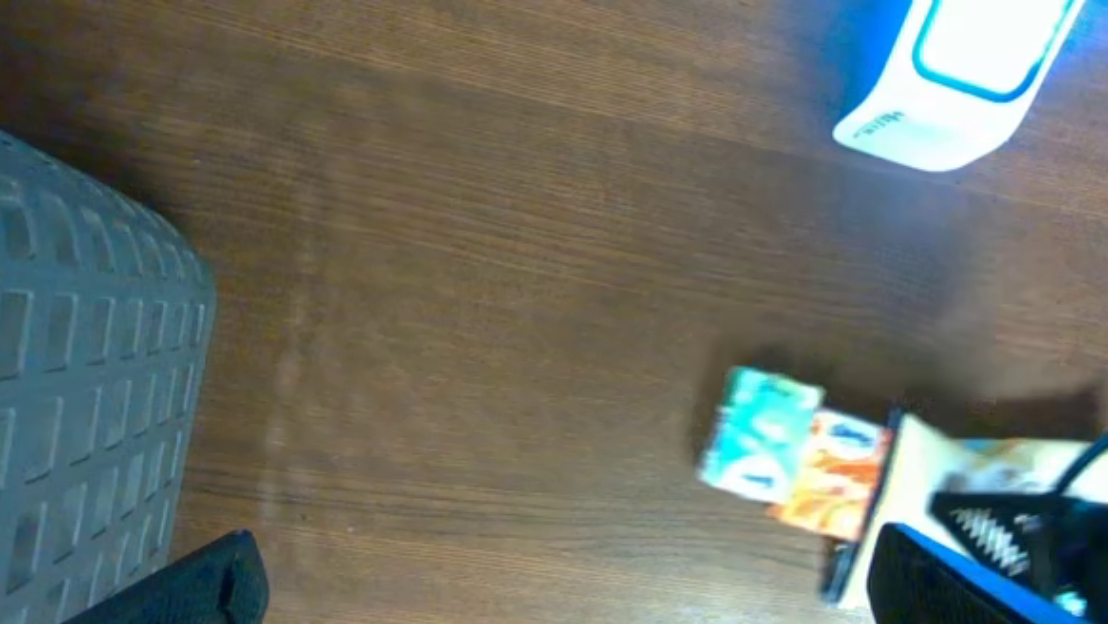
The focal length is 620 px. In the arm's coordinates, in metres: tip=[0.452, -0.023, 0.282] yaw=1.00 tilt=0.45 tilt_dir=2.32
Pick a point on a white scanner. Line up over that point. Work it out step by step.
White scanner: at (960, 77)
Where the gripper would land: (515, 389)
Gap right in the image ≈ 0.241 m
Gap up in the image ≈ 0.178 m
Image right, in the arm's axes = (cos(yaw), sin(yaw)) = (cos(1.00), sin(1.00)) = (0.540, 0.841)
Image up, in the arm's axes = (-sin(yaw), cos(yaw)) = (-0.841, 0.540)
Move = gap right · image right + gap up · image up = 0.241 · (0.540, 0.841) + 0.178 · (-0.841, 0.540) = (-0.020, 0.299) m
New position = tip + move = (0.452, -0.023) + (-0.020, 0.299) = (0.432, 0.276) m
Length of the move = √((-0.020)² + 0.299²) = 0.300 m
Already lined up (within 0.02 m)? 0.300 ≥ 0.02, so no
